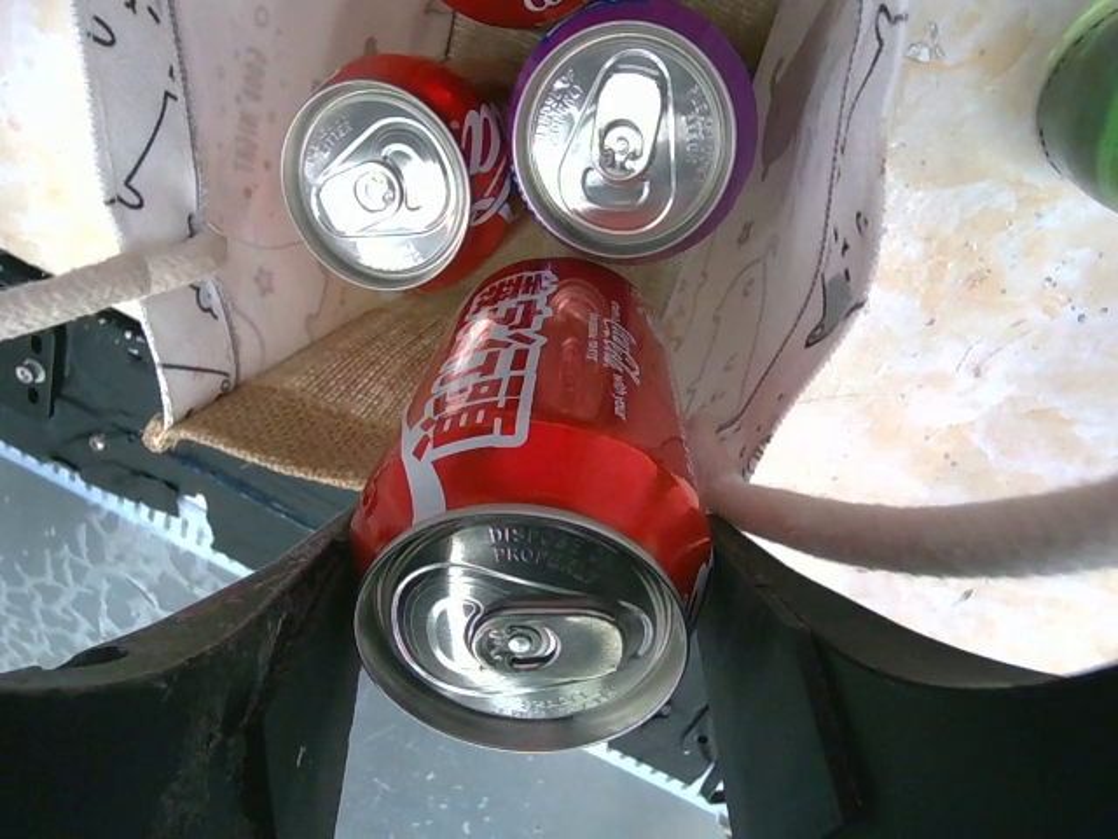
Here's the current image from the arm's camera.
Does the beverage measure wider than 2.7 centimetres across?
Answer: yes
